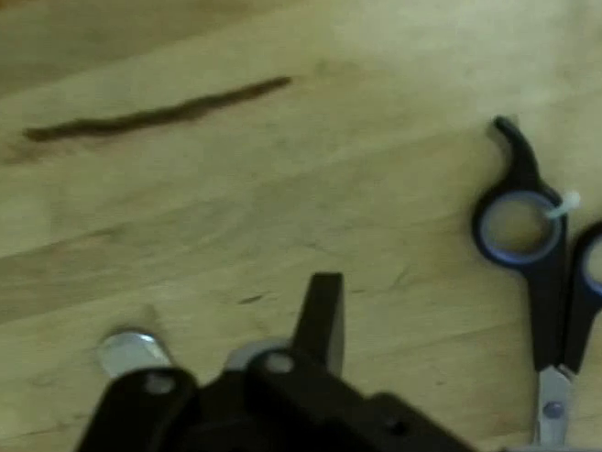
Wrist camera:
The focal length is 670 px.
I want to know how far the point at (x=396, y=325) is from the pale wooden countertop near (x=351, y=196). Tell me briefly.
Estimated: 50 mm.
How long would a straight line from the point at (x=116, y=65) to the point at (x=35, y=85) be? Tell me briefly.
Straight line: 26 mm.
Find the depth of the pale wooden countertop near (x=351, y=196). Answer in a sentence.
That's 207 mm.
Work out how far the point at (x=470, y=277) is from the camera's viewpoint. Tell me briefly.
214 mm.
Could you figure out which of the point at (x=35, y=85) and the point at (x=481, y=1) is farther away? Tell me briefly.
The point at (x=35, y=85).
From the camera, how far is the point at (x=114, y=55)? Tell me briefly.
Around 200 mm.
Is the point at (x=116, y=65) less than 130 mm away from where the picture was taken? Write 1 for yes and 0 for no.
0
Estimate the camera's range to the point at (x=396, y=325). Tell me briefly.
Looks like 227 mm.
